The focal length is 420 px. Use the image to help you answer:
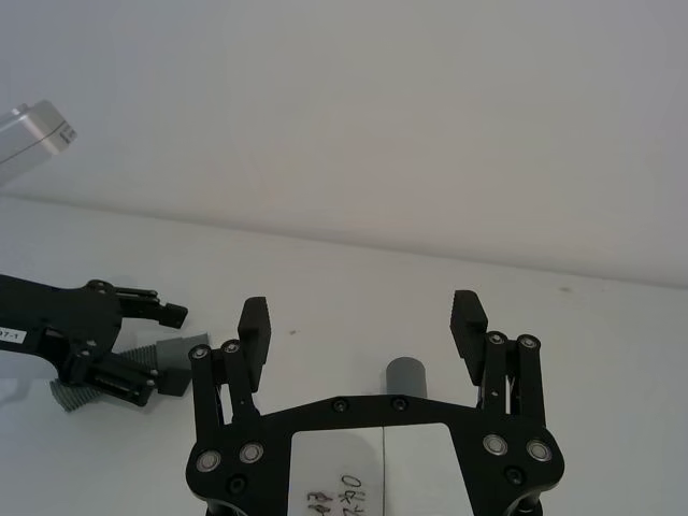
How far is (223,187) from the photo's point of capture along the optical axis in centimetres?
45.9

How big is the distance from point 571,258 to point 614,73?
0.569ft

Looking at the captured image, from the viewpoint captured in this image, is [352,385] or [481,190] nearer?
[352,385]

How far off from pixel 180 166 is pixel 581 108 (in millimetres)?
390

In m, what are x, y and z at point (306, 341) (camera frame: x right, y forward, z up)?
(-0.030, 0.325, -0.064)

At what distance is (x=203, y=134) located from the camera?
1.411ft

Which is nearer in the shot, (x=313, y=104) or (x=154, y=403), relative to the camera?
(x=154, y=403)

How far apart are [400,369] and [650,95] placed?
288 millimetres

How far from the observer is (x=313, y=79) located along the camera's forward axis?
0.37m

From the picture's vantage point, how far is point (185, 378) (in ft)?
0.93

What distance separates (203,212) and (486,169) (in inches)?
12.12

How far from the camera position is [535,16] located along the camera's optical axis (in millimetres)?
310

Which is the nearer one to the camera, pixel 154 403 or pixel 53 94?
pixel 154 403

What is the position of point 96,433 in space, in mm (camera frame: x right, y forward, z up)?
(-154, 257, -109)

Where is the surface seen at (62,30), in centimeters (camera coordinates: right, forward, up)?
(-27.0, 39.9, 21.6)

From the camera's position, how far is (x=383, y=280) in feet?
1.30

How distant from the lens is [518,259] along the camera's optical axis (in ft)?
1.41

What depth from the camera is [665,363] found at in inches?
12.56

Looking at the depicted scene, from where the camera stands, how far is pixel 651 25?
29.9cm

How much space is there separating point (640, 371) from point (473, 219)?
0.19 meters

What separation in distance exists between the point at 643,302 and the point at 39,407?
49.0 cm
